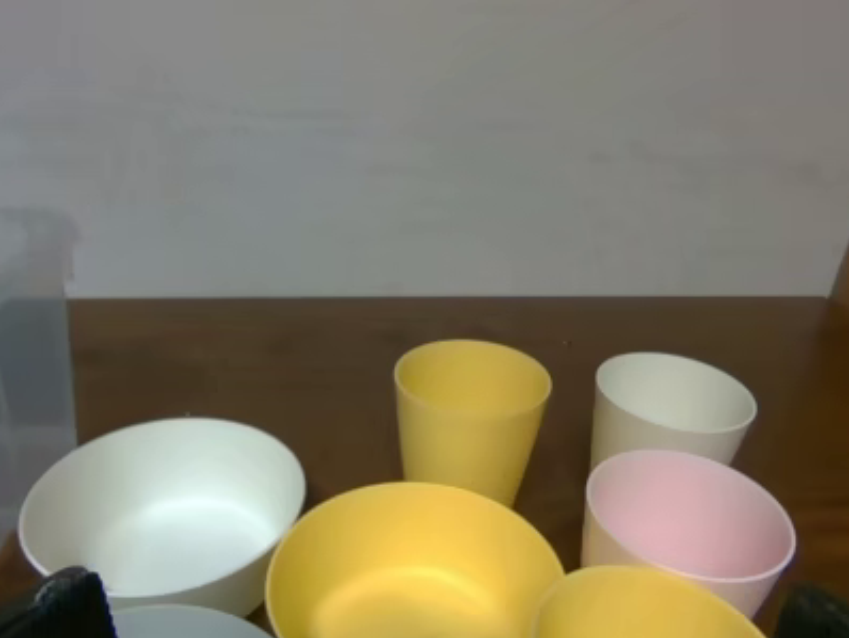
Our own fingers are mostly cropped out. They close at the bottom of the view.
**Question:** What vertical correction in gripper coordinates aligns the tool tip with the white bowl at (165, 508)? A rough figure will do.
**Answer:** Down: 14 cm.

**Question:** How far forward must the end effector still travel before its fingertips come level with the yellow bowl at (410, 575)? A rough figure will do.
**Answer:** Around 19 cm.

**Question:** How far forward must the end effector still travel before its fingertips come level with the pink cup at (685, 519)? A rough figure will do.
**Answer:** Around 18 cm.

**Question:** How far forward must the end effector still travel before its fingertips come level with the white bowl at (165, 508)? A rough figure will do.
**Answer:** Around 22 cm.

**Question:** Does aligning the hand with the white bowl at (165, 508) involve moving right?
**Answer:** No.

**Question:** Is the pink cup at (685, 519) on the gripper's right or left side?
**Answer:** Right.

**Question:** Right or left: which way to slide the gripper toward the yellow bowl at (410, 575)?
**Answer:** Left.

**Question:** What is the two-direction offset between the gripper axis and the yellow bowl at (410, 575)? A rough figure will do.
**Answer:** Left: 1 cm, down: 15 cm.

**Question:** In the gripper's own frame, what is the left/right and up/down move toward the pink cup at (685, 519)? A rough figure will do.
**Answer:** Right: 11 cm, down: 11 cm.

